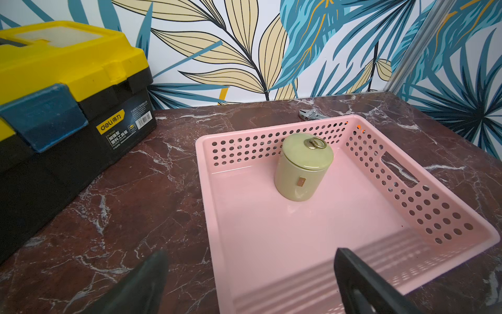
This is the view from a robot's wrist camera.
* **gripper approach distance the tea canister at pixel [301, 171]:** 16 cm.
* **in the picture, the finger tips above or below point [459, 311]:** Above.
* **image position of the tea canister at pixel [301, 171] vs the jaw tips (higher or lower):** Higher.
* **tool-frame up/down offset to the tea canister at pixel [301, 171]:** Down by 5 cm.
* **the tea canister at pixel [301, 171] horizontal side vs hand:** Right.
